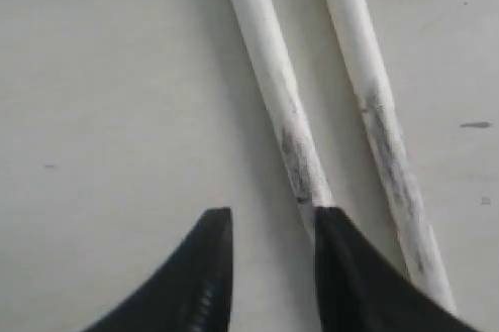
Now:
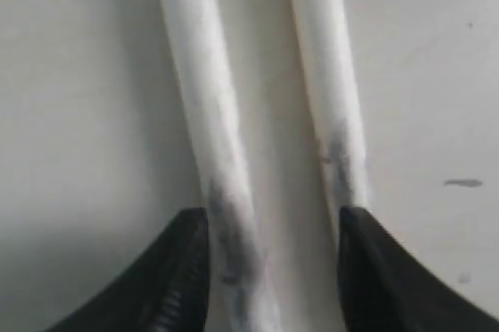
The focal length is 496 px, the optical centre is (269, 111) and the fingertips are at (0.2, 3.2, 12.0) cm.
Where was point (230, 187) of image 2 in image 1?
[297, 131]
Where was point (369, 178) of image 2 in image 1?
[398, 121]
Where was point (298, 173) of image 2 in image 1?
[345, 120]
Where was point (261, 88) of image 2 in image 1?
[310, 60]
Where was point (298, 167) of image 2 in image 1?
[344, 116]
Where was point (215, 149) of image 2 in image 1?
[283, 106]
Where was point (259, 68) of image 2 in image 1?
[307, 46]
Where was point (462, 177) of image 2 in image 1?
[474, 120]
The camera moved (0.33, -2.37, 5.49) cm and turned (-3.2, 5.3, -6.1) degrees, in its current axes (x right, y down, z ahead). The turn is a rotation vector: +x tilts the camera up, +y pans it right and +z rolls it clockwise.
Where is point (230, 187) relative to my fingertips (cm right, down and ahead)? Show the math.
Same point in image 1: (297, 131)
Lens distortion: small
Corrected for the turn = (297, 131) rotated by (3.2, -5.3, 6.1) degrees = (250, 104)
Parallax in y = 104 − 187 = -83 px
Pixels from centre = 104 − 111 = -7 px
Depth = (focal length × move down − pixels from centre × move ahead) ÷ parallax = (496 × (-2.37) − (-7) × 5.49) ÷ (-83) = (-1175.52 − (-38.43)) ÷ (-83) = -1137.09 ÷ (-83) = 13.7 cm
Right of the camera = (x − centre x) × depth ÷ focal length = (230 − 269) × 13.7 ÷ 496 = -1.1 cm
Down from the camera = (y − centre y) × depth ÷ focal length = (187 − 111) × 13.7 ÷ 496 = 2.1 cm
From the fingertips = (right, down, depth) − fingertips = (-1.1, 2.1, 13.7) − (0.2, 3.2, 12.0) = (-1.3, -1.1, 1.7) cm
Would the fingertips close on that exact spot? no
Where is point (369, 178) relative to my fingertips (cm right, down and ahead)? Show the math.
Same point in image 1: (398, 121)
Lens distortion: small
Corrected for the turn = (398, 121) rotated by (3.2, -5.3, 6.1) degrees = (350, 104)
Parallax in y = 104 − 178 = -74 px
Pixels from centre = 104 − 111 = -7 px
Depth = (focal length × move down − pixels from centre × move ahead) ÷ parallax = (496 × (-2.37) − (-7) × 5.49) ÷ (-74) = (-1175.52 − (-38.43)) ÷ (-74) = -1137.09 ÷ (-74) = 15.4 cm
Right of the camera = (x − centre x) × depth ÷ focal length = (369 − 269) × 15.4 ÷ 496 = 3.1 cm
Down from the camera = (y − centre y) × depth ÷ focal length = (178 − 111) × 15.4 ÷ 496 = 2.1 cm
From the fingertips = (right, down, depth) − fingertips = (3.1, 2.1, 15.4) − (0.2, 3.2, 12.0) = (2.9, -1.1, 3.4) cm
Would the fingertips close on that exact spot? no
